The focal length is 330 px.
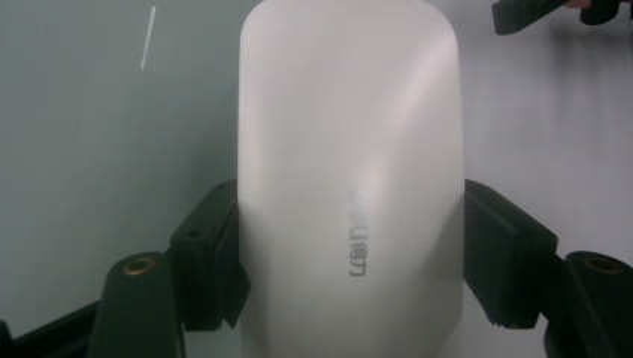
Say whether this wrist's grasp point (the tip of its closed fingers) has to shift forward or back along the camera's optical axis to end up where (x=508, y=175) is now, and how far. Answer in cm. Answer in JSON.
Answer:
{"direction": "forward", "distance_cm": 11.2}

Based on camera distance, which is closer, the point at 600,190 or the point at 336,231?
the point at 336,231

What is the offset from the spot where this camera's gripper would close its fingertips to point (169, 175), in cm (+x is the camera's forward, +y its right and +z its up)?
(14.6, -12.8, 1.1)

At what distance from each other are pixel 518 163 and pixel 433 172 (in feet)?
0.606

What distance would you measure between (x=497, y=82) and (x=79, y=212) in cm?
35.4

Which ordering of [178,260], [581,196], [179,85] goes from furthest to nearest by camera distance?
[179,85] → [581,196] → [178,260]

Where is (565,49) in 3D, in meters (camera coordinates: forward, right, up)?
(0.285, 0.220, 0.115)

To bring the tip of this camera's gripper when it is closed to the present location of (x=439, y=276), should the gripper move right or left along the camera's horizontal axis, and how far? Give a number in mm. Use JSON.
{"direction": "right", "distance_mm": 22}

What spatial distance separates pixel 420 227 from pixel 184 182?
8.50 inches

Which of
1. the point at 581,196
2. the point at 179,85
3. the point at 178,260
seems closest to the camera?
the point at 178,260

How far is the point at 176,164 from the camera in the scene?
10.38 inches

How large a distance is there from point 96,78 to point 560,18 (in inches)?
18.30

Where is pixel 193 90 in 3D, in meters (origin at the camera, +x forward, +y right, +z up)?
(0.309, -0.118, 0.085)

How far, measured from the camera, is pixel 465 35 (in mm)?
308

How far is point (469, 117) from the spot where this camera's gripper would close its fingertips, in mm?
190

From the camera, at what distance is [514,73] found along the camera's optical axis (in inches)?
10.81

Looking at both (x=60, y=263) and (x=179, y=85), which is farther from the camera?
(x=179, y=85)

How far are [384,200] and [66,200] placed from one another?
278 mm

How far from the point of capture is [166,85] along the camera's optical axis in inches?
12.44

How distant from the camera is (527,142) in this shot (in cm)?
23.8

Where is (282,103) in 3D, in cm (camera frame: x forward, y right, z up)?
(8.5, -0.9, 2.0)

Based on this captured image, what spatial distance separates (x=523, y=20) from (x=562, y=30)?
0.155 meters

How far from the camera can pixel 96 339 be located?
48mm

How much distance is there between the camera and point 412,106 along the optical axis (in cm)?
8.6

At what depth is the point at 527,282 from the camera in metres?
0.067

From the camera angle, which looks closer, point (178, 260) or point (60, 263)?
point (178, 260)

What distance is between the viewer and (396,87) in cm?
8.6
